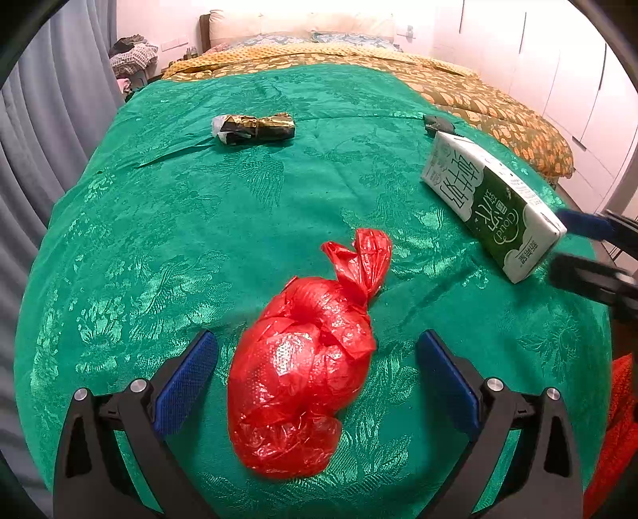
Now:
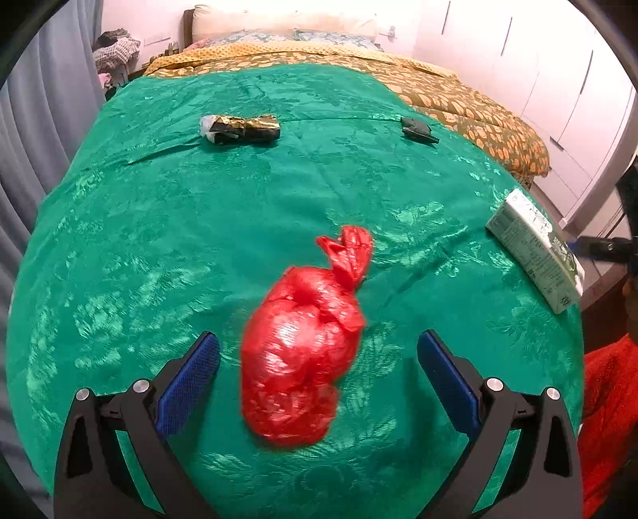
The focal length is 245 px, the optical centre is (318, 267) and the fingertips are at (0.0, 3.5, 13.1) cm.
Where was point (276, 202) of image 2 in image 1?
[289, 204]
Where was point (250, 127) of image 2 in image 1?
[262, 125]
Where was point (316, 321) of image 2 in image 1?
[314, 343]
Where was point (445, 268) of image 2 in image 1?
[474, 278]
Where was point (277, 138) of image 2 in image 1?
[292, 136]
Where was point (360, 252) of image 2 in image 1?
[376, 259]
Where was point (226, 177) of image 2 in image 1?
[237, 178]
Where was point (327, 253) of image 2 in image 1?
[333, 262]
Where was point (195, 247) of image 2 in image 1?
[199, 253]
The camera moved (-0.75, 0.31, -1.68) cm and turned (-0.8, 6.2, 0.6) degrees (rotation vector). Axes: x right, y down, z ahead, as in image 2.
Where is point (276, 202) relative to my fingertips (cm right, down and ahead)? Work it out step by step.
Same point in image 1: (289, 204)
Lens distortion: small
Corrected for the turn = (289, 204) rotated by (0.8, -6.2, -0.6) degrees = (261, 200)
Disparity in x = 261 - 276 = -15 px
Pixels from centre = 261 - 318 = -57 px
Depth = (focal length × move right - pixels from centre × move ahead) / disparity = (245 × (-0.75) - (-57) × (-1.68)) / (-15) = (-183.75 - 95.76) / (-15) = -279.51 / (-15) = 18.6 cm
Right of the camera ≈ -3.3 cm
Down from the camera ≈ -5.2 cm
Offset = (right, down, depth) - fingertips = (-3.3, -5.2, 18.6) - (0.0, 3.5, 13.1) = (-3.3, -8.7, 5.5) cm
Is that point where the fingertips would close? no
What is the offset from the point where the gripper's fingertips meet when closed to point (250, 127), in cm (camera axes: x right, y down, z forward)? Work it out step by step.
Same point in image 1: (262, 125)
Lens distortion: too large to triangulate
Depth ≈ 21.4 cm
Right of the camera ≈ -7.0 cm
Down from the camera ≈ -14.4 cm
Offset = (right, down, depth) - fingertips = (-7.0, -14.4, 21.4) - (0.0, 3.5, 13.1) = (-7.0, -17.9, 8.3) cm
Is that point where the fingertips would close? no
